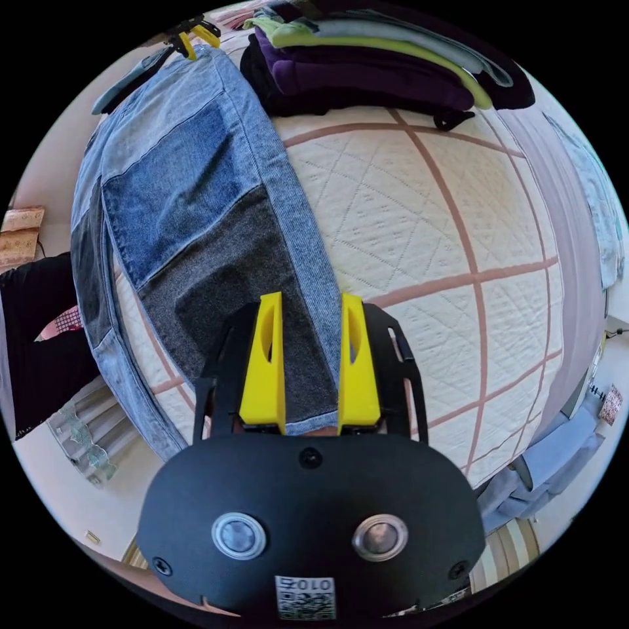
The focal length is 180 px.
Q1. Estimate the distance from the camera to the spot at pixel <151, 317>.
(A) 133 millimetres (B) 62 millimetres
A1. A

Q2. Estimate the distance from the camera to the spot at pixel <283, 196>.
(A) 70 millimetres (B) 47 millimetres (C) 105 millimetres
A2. C

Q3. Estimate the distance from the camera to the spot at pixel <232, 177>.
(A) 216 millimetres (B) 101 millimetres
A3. B

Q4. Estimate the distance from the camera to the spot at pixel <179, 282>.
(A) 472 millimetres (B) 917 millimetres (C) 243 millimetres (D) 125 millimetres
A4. D

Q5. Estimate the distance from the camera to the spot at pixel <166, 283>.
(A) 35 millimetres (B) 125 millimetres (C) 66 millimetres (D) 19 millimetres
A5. B

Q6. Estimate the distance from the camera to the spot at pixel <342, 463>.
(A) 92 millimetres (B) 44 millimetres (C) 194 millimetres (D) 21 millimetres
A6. B

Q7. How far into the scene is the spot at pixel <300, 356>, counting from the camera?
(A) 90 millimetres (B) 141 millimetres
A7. B

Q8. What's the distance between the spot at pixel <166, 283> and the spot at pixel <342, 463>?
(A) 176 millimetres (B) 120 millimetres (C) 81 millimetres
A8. A

